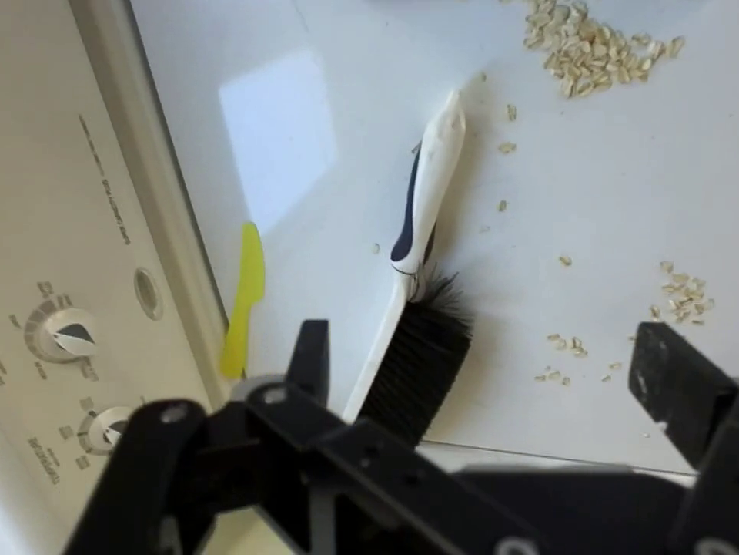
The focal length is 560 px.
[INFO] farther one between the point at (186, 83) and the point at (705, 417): point at (186, 83)
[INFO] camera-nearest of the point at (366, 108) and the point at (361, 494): point at (361, 494)
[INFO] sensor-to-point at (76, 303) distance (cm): 41.0
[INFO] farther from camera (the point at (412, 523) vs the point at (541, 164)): point at (541, 164)
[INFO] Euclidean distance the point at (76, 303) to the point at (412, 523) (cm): 39.9
